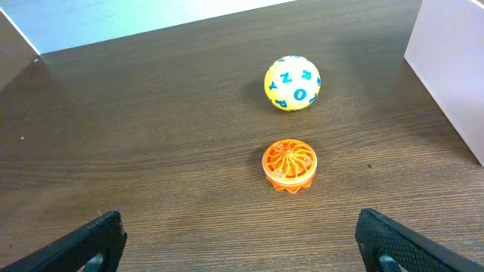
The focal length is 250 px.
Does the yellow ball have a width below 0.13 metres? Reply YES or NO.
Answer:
YES
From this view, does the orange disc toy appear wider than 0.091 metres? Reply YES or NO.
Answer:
NO
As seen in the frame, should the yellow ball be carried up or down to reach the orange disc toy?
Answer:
Down
